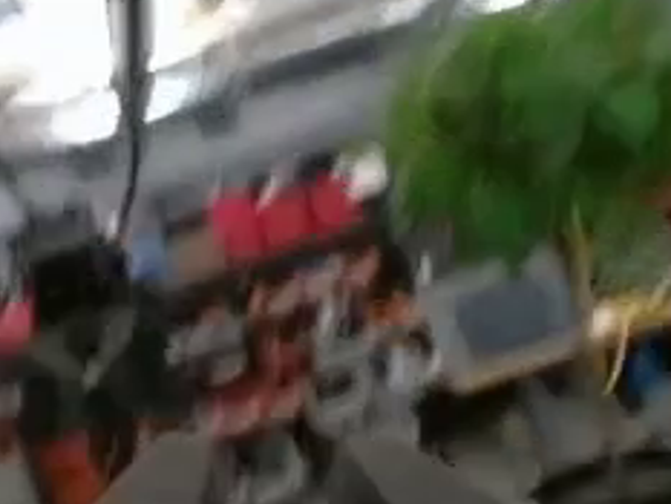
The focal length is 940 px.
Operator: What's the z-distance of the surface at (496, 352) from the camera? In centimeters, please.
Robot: around 231.0 centimeters
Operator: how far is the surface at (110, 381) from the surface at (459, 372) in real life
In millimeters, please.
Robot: around 1884 millimeters
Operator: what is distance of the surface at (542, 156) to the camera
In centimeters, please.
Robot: around 54.9 centimeters
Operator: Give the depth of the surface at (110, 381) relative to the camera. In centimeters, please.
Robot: around 45.3 centimeters
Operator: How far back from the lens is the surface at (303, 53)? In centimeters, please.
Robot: around 478.7 centimeters
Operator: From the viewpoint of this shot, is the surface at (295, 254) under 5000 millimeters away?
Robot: yes
